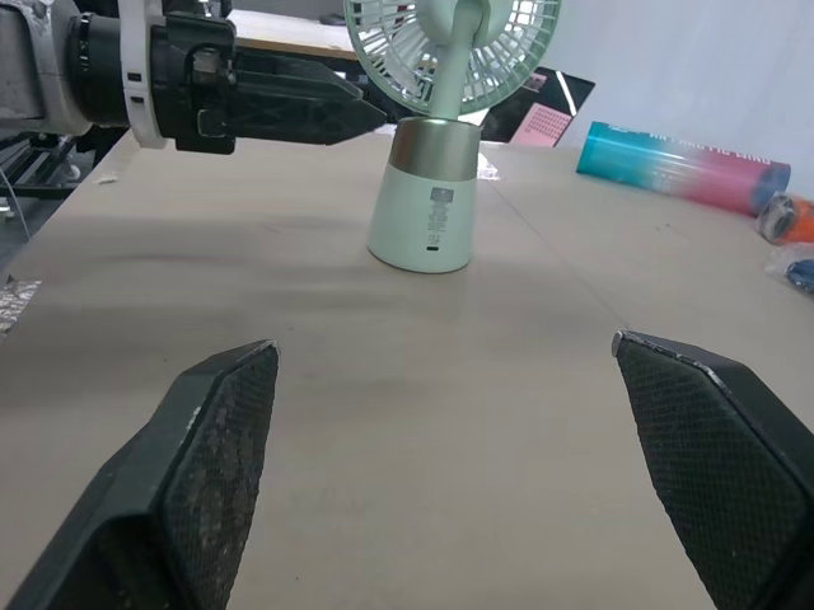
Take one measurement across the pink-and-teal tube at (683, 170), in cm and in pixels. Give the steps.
True span ≈ 6.2 cm
Edge pixels: (678, 196), (690, 142)
Span in the image = √((690 - 678)² + (196 - 142)²) = 55 px
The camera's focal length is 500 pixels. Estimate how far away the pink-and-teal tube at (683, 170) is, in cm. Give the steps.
Depth = focal length · true span / span in the image = 500 · 6.2 / 55 = 56.4 cm
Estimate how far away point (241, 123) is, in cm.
22.3
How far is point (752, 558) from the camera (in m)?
0.063
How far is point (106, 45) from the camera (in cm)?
20.7
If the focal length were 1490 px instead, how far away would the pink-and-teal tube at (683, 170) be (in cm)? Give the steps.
Depth = focal length · true span / span in the image = 1490 · 6.2 / 55 = 168.0 cm
